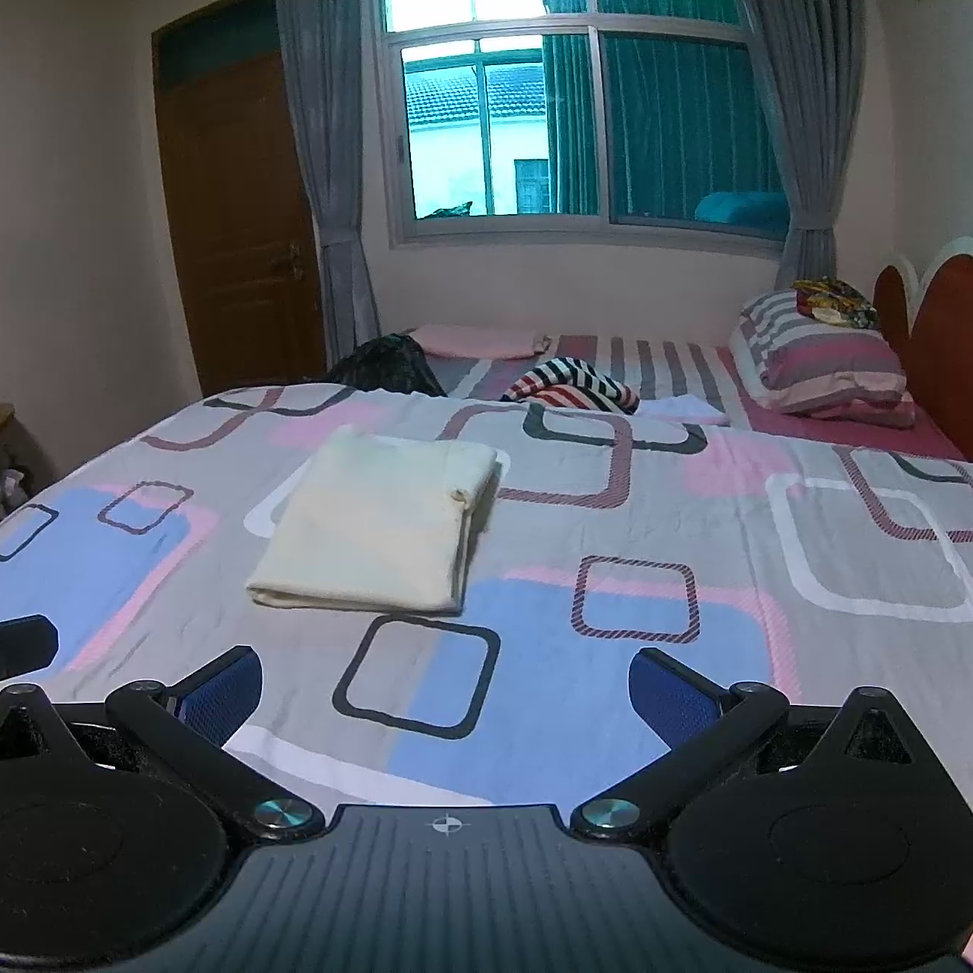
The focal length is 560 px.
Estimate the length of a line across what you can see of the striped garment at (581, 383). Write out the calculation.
True size ~ 26.9 cm
Opposite edges: (521, 377), (631, 388)
Size in the image = sqrt((631 - 521)**2 + (388 - 377)**2) = 111 px
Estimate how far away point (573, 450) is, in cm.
67.4
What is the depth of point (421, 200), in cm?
217.9
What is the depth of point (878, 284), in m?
1.58
